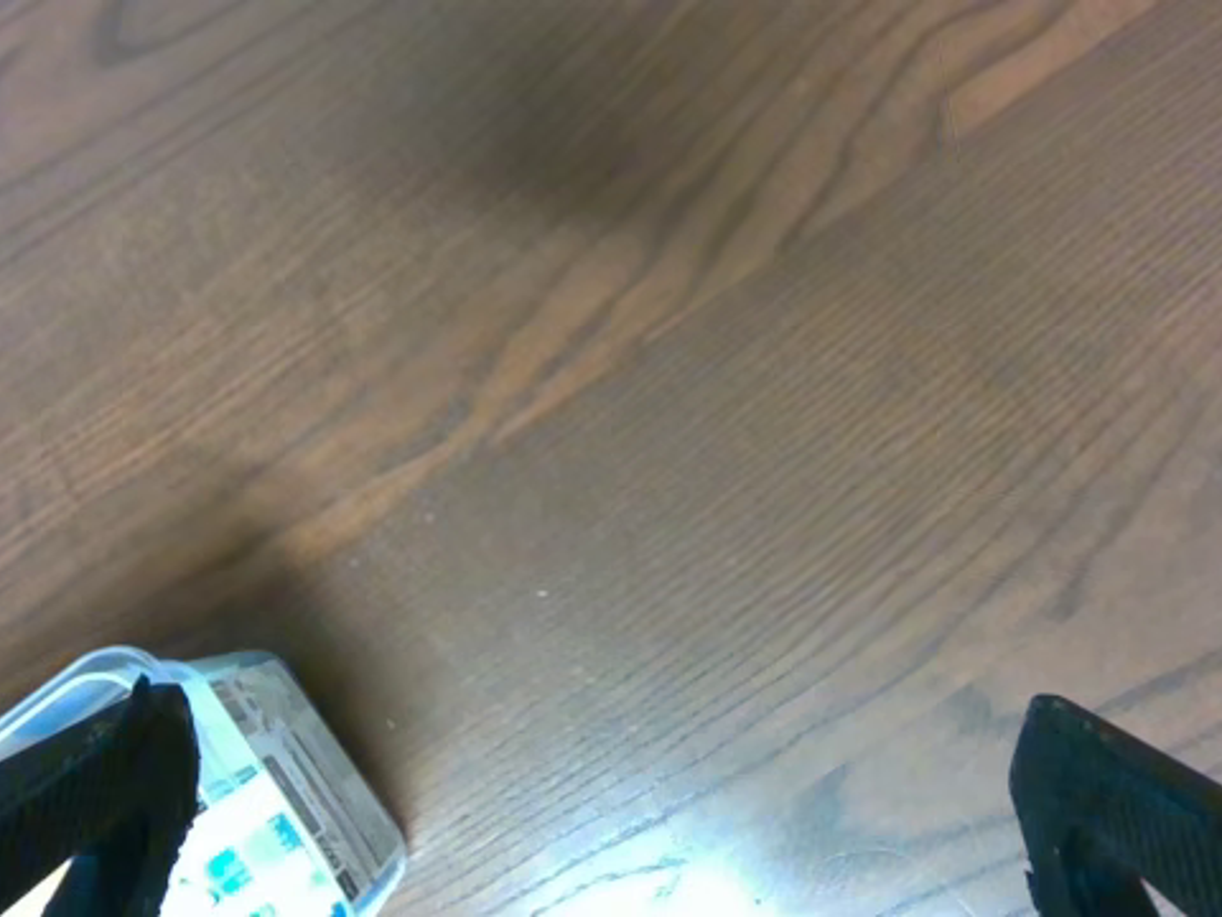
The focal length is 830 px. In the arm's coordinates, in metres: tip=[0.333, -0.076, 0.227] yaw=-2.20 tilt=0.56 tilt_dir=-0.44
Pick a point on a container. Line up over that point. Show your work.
Container: at (291, 852)
Going straight down, the gripper lands at: (673, 614)
Error right in the image ≈ -0.125 m
Error up in the image ≈ -0.078 m
Image right, in the arm's axes = (cos(yaw), sin(yaw)) = (cos(-2.20), sin(-2.20)) = (-0.589, -0.808)
Image up, in the arm's axes = (-sin(yaw), cos(yaw)) = (0.808, -0.589)
Move = error right × image right + error up × image up = -0.125 × (-0.589, -0.808) + (-0.078) × (0.808, -0.589) = (0.011, 0.147) m
Target = tip + move = (0.333, -0.076) + (0.011, 0.147) = (0.344, 0.071) m
Length of the move = √(0.011² + 0.147²) = 0.147 m
Lined up already (within 0.02 m)? 0.147 ≥ 0.02, so no
